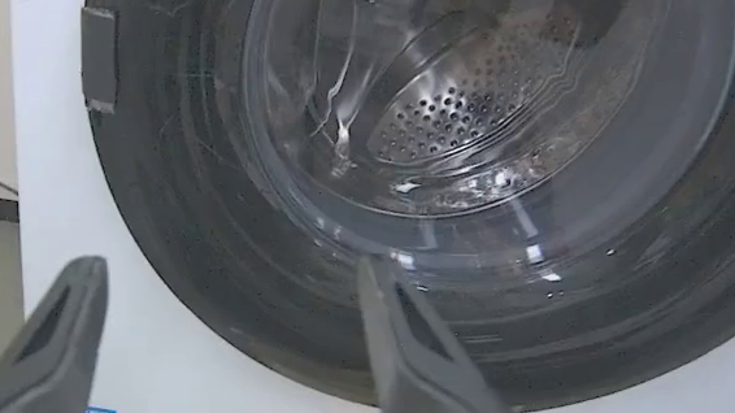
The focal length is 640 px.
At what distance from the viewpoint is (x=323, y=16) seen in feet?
1.467

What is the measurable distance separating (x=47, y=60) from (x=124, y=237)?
0.139 metres

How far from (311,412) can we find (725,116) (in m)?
0.376

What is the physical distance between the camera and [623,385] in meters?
0.489

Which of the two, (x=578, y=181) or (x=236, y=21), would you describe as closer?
(x=236, y=21)

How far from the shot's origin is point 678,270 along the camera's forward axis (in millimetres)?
468

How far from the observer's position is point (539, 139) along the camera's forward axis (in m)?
0.507

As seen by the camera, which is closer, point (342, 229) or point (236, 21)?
point (236, 21)

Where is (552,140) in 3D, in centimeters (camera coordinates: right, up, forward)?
(13.3, 4.7, 50.6)

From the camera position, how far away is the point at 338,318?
468mm

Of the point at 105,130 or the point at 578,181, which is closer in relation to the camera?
the point at 105,130

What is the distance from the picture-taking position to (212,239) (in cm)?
43.6

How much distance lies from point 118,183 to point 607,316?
1.155ft

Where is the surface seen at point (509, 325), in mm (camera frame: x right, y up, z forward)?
(101, -87, 486)

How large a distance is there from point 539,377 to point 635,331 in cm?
7.2

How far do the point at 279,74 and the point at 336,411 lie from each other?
291mm

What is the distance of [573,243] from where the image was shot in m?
0.506

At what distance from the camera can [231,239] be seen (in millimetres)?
440

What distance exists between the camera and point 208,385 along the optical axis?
1.747 ft

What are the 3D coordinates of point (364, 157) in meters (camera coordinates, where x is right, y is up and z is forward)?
(-0.004, 0.037, 0.502)

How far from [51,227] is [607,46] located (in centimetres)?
41.9
